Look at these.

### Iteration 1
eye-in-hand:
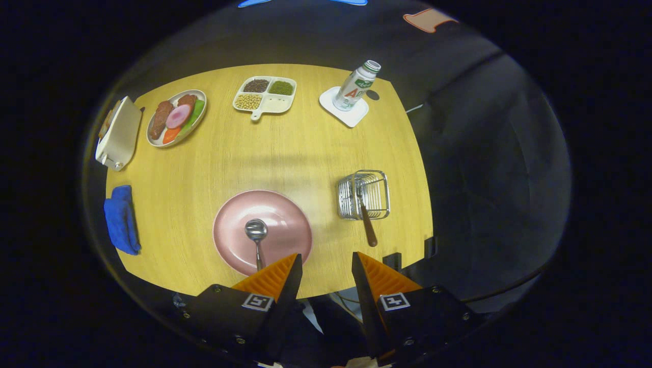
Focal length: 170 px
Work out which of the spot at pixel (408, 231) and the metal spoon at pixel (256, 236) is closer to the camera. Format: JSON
{"answer": "metal spoon at pixel (256, 236)"}
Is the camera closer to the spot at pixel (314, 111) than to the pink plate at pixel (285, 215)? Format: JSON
{"answer": false}

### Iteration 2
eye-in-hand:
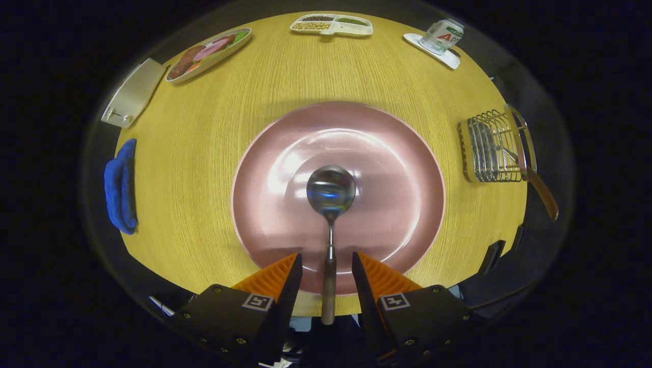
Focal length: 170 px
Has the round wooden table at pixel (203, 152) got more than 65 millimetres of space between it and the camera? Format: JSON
{"answer": true}
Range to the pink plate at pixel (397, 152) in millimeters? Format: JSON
{"answer_mm": 155}
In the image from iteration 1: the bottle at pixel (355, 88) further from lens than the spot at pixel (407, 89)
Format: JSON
{"answer": false}
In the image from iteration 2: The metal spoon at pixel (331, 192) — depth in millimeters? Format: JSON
{"answer_mm": 142}

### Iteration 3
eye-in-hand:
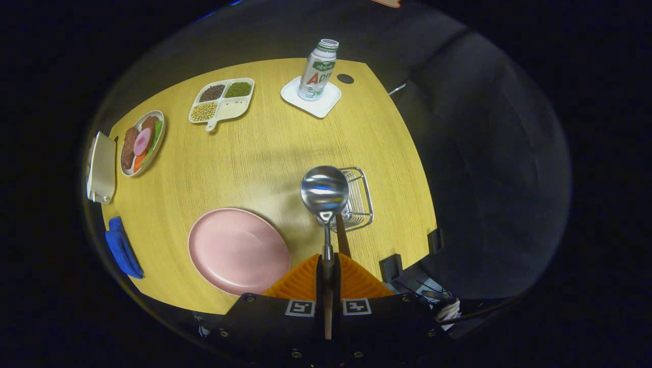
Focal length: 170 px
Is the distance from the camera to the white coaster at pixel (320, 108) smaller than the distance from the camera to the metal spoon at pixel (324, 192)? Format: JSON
{"answer": false}
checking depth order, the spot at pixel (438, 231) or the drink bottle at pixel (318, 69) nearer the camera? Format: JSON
{"answer": "drink bottle at pixel (318, 69)"}
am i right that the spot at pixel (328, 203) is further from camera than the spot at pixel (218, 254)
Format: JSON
{"answer": false}

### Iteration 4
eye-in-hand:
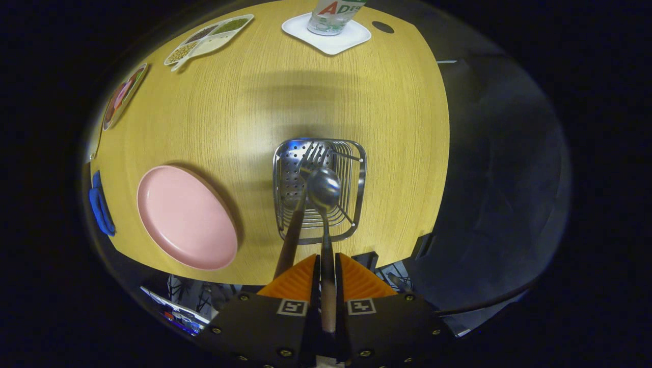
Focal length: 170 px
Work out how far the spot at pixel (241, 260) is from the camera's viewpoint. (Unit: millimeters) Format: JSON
{"answer_mm": 247}
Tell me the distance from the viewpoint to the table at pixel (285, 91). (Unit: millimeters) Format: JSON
{"answer_mm": 183}

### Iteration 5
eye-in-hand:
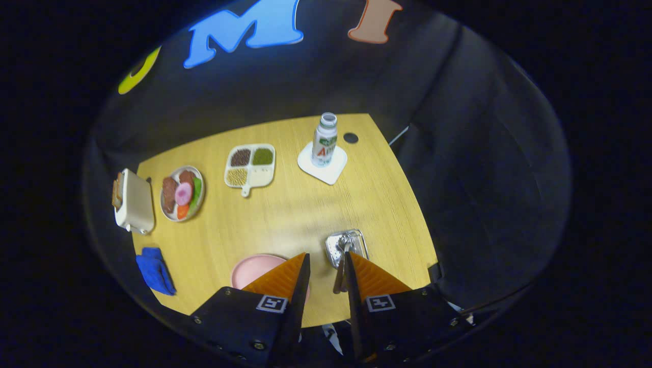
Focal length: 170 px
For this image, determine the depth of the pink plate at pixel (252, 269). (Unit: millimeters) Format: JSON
{"answer_mm": 343}
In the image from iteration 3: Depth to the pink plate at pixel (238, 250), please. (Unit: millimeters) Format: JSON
{"answer_mm": 261}
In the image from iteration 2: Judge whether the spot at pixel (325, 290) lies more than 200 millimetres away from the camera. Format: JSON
{"answer": false}
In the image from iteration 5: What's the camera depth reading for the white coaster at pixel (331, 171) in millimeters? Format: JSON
{"answer_mm": 515}
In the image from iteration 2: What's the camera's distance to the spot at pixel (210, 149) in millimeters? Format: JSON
{"answer_mm": 155}
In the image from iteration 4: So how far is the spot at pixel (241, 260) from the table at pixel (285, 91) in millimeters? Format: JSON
{"answer_mm": 321}
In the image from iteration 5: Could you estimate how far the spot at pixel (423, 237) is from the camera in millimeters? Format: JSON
{"answer_mm": 464}
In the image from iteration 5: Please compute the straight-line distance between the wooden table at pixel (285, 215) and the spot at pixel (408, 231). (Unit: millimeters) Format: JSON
{"answer_mm": 371}
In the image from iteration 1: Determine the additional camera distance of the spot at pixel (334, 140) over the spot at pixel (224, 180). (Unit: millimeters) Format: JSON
{"answer_mm": 106}
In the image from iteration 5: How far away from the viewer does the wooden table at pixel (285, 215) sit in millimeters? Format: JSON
{"answer_mm": 435}
